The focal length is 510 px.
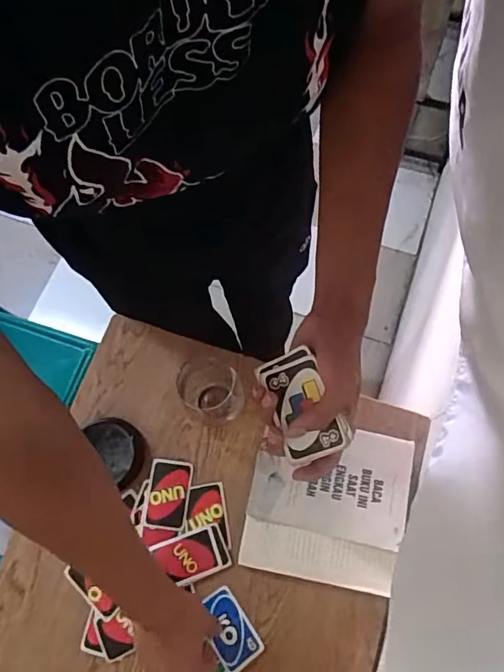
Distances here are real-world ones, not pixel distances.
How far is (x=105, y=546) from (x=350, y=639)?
1.166 feet

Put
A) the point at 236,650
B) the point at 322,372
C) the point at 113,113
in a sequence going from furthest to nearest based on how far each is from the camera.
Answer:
the point at 236,650
the point at 322,372
the point at 113,113

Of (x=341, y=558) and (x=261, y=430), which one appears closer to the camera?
(x=341, y=558)

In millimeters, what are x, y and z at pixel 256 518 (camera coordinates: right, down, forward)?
(6, 228, 631)

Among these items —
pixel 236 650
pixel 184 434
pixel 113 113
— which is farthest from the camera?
pixel 184 434

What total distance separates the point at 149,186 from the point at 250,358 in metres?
0.354

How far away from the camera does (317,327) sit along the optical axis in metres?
0.463

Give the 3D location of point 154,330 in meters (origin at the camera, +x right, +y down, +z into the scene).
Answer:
(-0.142, -0.008, 0.738)

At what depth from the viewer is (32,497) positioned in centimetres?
37.3

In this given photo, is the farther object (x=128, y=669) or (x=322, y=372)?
(x=128, y=669)

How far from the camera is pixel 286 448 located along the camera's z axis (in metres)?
0.444

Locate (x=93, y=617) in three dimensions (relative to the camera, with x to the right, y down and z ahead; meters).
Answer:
(-0.194, 0.344, 0.620)

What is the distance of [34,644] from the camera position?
61.7cm

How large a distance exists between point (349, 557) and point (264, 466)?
5.86 inches

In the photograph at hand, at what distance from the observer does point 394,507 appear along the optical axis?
2.080 ft

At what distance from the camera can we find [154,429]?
69.3 cm

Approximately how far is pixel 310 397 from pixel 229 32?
0.284 m

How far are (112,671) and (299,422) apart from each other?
417 mm

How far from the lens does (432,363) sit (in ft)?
3.098

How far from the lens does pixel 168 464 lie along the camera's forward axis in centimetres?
67.6

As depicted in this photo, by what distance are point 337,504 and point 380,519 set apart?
55mm

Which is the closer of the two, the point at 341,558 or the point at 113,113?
the point at 113,113

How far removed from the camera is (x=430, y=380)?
938mm
